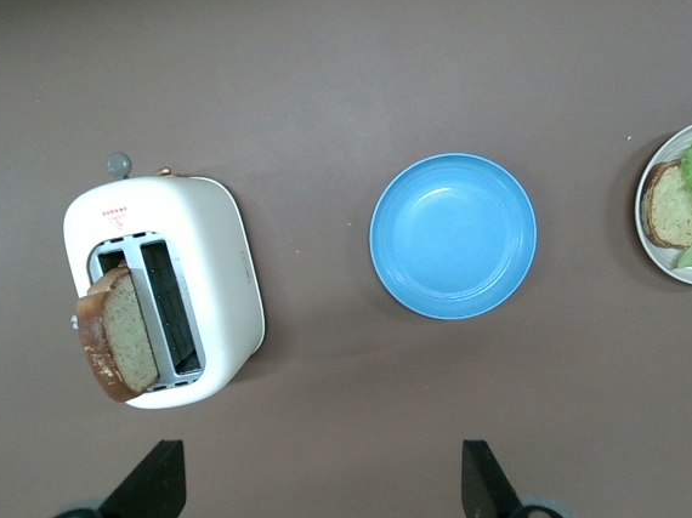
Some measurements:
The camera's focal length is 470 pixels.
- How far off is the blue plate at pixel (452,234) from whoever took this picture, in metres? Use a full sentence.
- In this image, the depth of the blue plate at pixel (452,234) is roughly 0.578 metres.
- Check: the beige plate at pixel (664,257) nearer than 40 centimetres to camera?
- No
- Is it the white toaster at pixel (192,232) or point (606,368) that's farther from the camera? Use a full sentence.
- Comparing how far the white toaster at pixel (192,232) and point (606,368) are from the camera, the farther is point (606,368).
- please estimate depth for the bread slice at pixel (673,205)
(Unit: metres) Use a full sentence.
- The distance from the camera to the bread slice at pixel (673,205) is 0.549 metres.
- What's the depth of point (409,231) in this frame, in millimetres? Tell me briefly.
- From the lens, point (409,231) is about 579 millimetres away.
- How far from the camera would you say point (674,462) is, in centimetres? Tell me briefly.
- From the lens, point (674,462) is about 60.8 centimetres away.
